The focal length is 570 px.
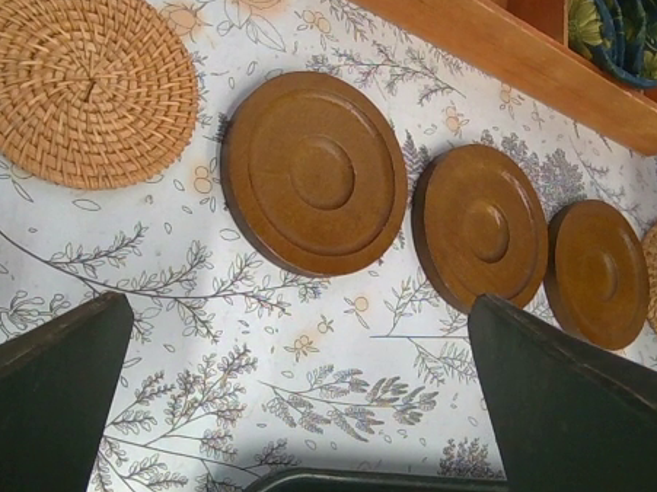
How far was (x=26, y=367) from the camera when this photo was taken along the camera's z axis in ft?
0.314

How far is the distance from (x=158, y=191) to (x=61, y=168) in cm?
4.3

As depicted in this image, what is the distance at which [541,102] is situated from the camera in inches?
16.43

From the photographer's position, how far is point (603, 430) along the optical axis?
3.44 inches

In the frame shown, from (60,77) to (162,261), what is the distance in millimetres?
89

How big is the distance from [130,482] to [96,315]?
0.137 metres

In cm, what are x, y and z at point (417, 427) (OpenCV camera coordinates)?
(4.9, 10.0, 31.6)

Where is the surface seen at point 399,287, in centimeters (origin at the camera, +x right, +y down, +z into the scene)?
(4.0, 2.3, 32.3)

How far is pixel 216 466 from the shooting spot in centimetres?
25.3

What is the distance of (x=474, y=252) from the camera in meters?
0.351

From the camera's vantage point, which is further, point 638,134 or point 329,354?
point 638,134

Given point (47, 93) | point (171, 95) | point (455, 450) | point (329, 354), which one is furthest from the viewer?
point (455, 450)

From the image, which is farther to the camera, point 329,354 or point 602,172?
point 602,172

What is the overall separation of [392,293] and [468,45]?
169 mm

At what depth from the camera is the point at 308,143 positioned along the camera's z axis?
0.974 ft

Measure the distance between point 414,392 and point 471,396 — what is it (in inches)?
1.72

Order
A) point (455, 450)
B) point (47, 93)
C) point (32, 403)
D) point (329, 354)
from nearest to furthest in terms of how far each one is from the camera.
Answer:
point (32, 403)
point (47, 93)
point (329, 354)
point (455, 450)

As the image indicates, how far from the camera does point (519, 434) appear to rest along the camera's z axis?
121 mm

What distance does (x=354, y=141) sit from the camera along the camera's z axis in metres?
0.310

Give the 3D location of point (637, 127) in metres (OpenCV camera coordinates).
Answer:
(0.237, -0.091, 0.436)

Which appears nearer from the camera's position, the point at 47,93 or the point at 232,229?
the point at 47,93

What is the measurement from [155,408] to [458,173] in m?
0.219

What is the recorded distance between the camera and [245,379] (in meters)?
0.266
